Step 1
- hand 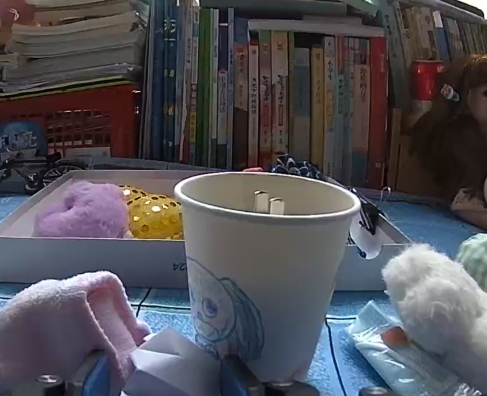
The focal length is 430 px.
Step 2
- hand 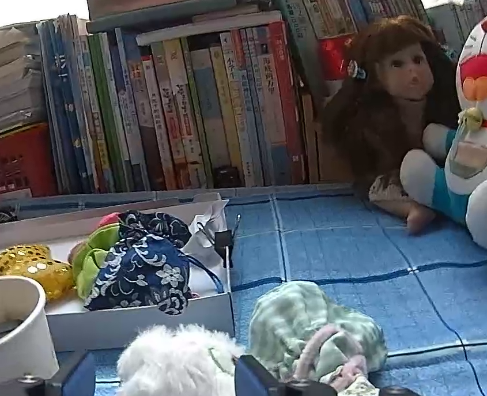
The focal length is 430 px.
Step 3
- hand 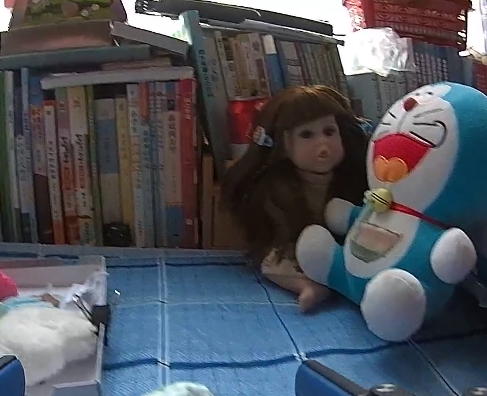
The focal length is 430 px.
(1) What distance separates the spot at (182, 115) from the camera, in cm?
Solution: 55.8 cm.
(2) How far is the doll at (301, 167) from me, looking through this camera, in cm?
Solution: 48.0 cm.
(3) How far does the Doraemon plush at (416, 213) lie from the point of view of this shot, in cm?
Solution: 35.2 cm.
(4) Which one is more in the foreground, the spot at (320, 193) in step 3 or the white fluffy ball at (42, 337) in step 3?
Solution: The white fluffy ball at (42, 337) in step 3.
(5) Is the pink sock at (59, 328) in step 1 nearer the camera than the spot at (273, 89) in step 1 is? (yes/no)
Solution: Yes.
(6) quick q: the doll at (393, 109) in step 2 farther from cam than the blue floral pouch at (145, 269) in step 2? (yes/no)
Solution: Yes.
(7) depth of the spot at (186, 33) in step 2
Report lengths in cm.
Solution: 56.3 cm.
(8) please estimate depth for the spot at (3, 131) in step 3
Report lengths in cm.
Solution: 51.2 cm.
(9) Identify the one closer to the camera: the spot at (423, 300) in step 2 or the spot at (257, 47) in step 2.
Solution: The spot at (423, 300) in step 2.
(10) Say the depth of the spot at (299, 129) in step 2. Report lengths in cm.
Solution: 58.3 cm.
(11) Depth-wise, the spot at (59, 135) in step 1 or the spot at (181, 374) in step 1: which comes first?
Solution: The spot at (181, 374) in step 1.
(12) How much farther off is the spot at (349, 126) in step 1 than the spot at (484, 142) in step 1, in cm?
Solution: 13.3 cm.
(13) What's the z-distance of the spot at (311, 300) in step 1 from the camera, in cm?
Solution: 15.8 cm.
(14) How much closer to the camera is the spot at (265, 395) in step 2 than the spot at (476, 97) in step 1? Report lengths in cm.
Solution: 41.1 cm.
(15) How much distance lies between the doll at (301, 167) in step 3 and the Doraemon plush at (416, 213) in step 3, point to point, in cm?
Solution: 16.0 cm.
